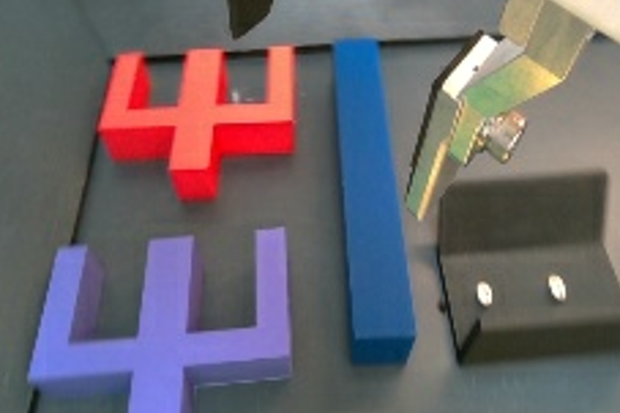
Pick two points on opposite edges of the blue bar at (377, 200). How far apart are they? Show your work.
Actual span ≈ 3.5 cm
Edges: (345, 202), (396, 199)
Span in pixels = √((396 - 345)² + (202 - 199)²) = 51 px
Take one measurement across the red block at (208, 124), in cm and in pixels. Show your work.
Actual span ≈ 15.5 cm
Edges: (99, 128), (293, 121)
Span in pixels = √((293 - 99)² + (128 - 121)²) = 194 px
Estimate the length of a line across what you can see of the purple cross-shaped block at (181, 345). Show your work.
Actual span ≈ 15.3 cm
Edges: (34, 359), (287, 336)
Span in pixels = √((287 - 34)² + (359 - 336)²) = 254 px
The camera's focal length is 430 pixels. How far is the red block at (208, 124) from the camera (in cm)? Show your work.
Depth = focal length × actual span / span in pixels = 430 × 15.5 / 194 = 34.4 cm
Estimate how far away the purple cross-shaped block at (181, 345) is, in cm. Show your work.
Depth = focal length × actual span / span in pixels = 430 × 15.3 / 254 = 25.9 cm
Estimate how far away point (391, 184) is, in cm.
29.9
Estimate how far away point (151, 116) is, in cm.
34.3
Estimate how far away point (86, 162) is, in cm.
35.2
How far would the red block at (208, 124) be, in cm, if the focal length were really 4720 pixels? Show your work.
Depth = focal length × actual span / span in pixels = 4720 × 15.5 / 194 = 377.1 cm
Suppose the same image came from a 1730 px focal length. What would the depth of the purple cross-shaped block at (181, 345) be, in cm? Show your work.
Depth = focal length × actual span / span in pixels = 1730 × 15.3 / 254 = 104.2 cm
